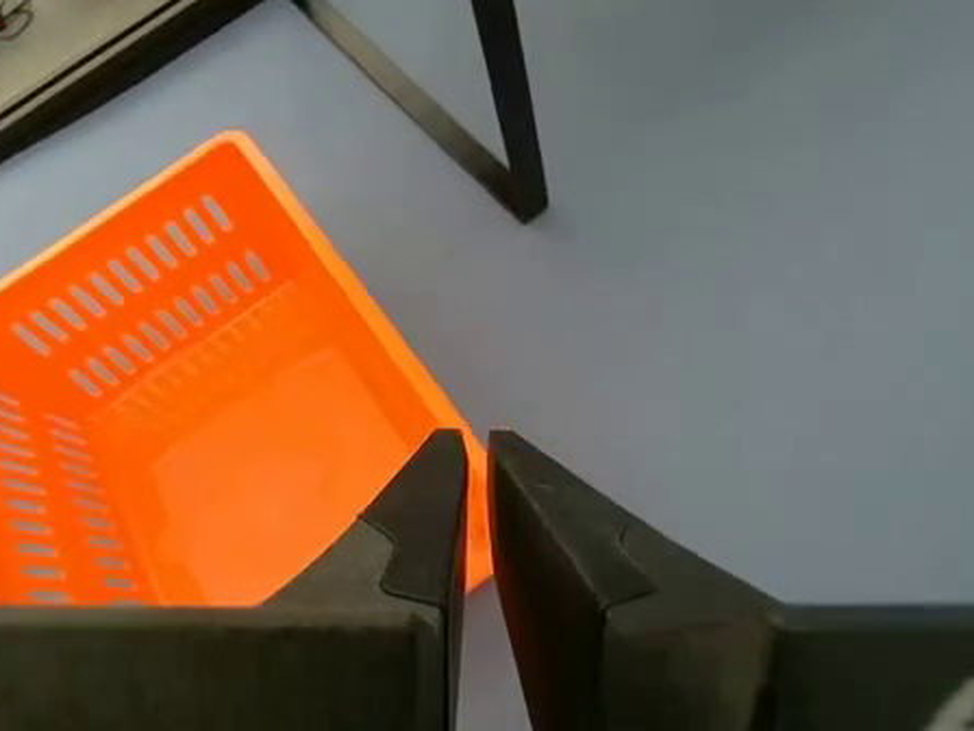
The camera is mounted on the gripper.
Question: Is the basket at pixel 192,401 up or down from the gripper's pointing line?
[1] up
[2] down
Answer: 2

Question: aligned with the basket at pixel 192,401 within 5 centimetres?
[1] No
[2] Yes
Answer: 1

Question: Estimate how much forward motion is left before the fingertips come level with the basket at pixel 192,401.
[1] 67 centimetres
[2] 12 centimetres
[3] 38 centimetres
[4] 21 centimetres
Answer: 2

